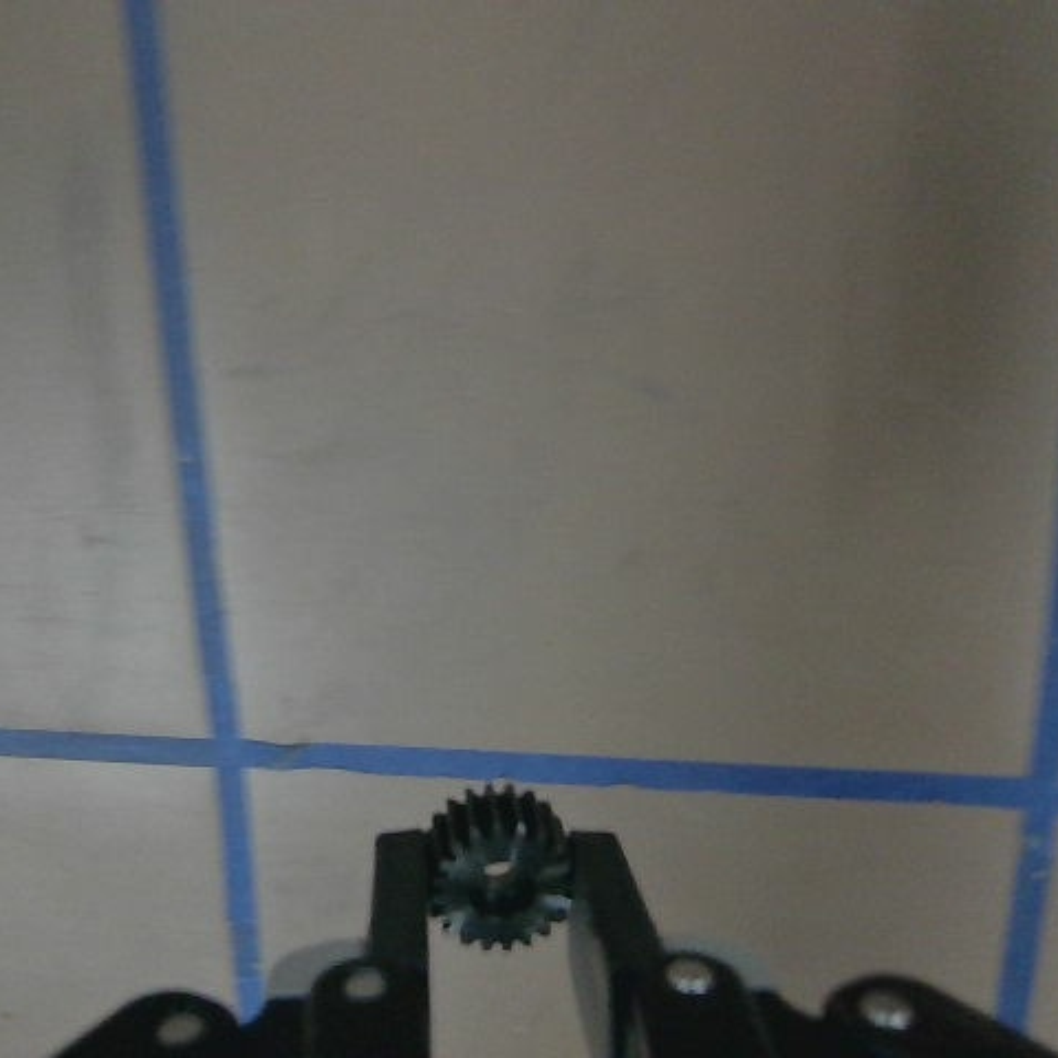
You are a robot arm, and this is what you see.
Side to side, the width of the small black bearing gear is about 0.019 m.
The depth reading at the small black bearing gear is 0.144 m.
